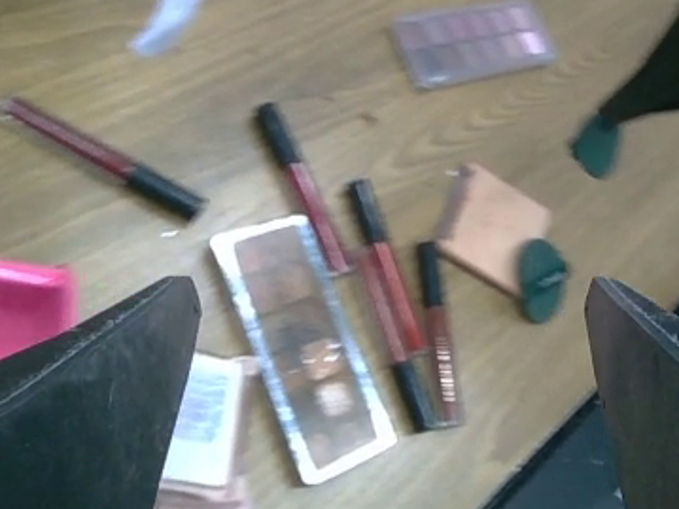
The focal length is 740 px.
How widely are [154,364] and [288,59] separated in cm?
33.6

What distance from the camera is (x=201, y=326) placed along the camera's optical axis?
0.37m

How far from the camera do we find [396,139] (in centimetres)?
45.4

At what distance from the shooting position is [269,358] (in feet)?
1.22

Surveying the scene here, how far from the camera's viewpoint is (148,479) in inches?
5.16

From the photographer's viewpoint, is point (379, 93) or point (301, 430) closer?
point (301, 430)

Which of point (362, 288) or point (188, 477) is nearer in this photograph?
point (188, 477)

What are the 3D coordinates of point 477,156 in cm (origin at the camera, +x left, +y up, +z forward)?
(-9.1, 6.5, 47.9)

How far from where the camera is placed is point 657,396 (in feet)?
0.34

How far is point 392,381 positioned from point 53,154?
0.20 meters

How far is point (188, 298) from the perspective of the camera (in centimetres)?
15.3

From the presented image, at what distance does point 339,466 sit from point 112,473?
0.869ft

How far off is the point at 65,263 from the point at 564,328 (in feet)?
0.96

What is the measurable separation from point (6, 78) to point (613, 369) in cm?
33.5

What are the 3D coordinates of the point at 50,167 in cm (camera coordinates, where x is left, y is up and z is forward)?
(13.6, 4.2, 36.4)

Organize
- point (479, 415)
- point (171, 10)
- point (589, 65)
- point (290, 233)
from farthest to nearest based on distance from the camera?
point (589, 65), point (479, 415), point (290, 233), point (171, 10)

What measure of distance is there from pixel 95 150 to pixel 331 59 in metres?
0.16

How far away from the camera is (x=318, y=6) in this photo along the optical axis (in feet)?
1.51

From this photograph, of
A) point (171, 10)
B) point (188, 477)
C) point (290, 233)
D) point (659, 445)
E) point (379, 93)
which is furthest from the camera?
point (379, 93)

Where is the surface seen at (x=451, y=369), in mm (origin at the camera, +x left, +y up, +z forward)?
(-63, -64, 414)

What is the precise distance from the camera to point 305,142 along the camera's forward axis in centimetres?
42.7

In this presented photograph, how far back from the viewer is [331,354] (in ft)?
1.27

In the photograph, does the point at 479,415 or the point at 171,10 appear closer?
the point at 171,10
